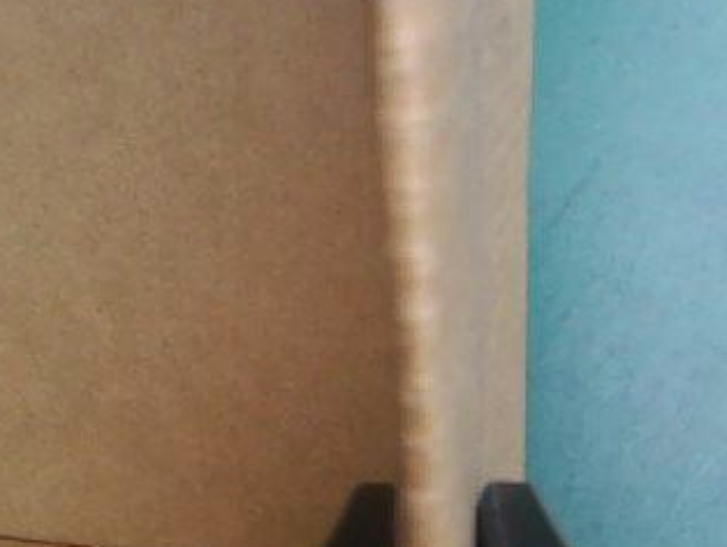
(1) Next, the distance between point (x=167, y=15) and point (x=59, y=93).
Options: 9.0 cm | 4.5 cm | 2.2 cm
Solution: 2.2 cm
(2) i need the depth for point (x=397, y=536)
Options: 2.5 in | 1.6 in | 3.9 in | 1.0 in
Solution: 3.9 in
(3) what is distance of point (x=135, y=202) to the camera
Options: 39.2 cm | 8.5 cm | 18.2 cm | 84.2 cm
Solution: 18.2 cm
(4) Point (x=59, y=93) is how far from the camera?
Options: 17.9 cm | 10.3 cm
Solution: 17.9 cm
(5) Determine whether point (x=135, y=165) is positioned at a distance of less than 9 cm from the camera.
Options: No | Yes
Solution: No
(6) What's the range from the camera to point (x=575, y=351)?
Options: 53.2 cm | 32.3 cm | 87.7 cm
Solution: 32.3 cm
